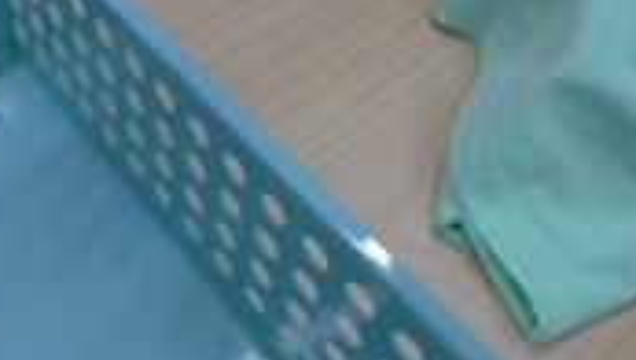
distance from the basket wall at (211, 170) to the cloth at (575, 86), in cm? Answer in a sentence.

The basket wall at (211, 170) and the cloth at (575, 86) are 12.3 cm apart.

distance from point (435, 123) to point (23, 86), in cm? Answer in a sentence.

Point (435, 123) and point (23, 86) are 15.7 cm apart.

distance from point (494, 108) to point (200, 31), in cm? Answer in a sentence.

Point (494, 108) and point (200, 31) are 12.3 cm apart.

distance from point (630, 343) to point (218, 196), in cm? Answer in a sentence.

Point (630, 343) and point (218, 196) are 14.2 cm apart.

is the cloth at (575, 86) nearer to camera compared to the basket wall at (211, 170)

nope

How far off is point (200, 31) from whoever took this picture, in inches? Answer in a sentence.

The range from the camera to point (200, 31) is 12.7 in.

